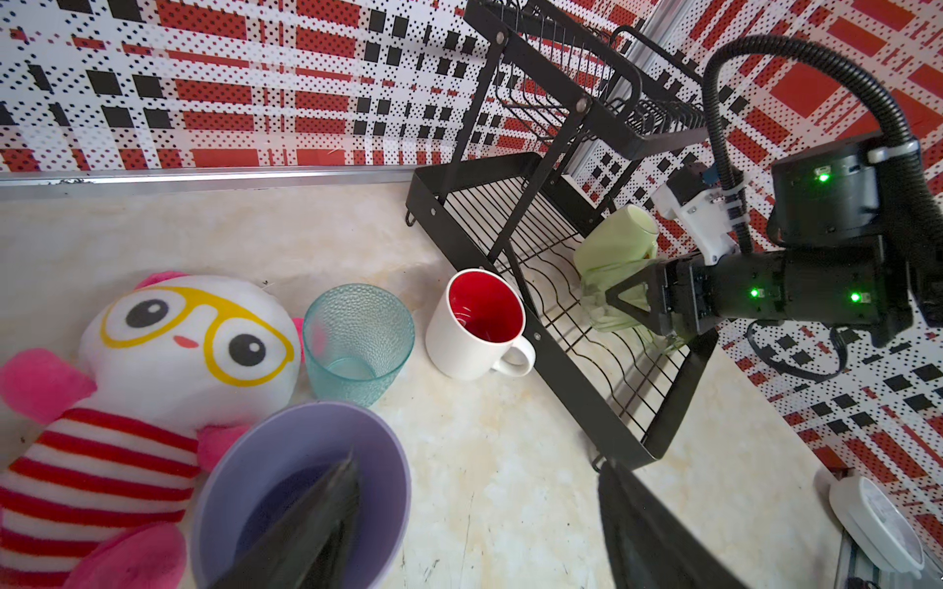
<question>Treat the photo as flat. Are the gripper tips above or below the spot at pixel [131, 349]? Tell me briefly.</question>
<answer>The gripper tips appear below the spot at pixel [131, 349] in the photo.</answer>
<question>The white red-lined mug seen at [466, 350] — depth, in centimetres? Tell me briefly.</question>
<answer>30.9 cm or so.</answer>
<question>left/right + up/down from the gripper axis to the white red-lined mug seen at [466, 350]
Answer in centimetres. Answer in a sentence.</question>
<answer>Shift 0.9 cm left and 9.8 cm down.</answer>
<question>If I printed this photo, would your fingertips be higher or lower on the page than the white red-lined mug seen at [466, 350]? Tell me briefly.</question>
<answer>In the photo, the fingertips appear lower than the white red-lined mug seen at [466, 350].</answer>
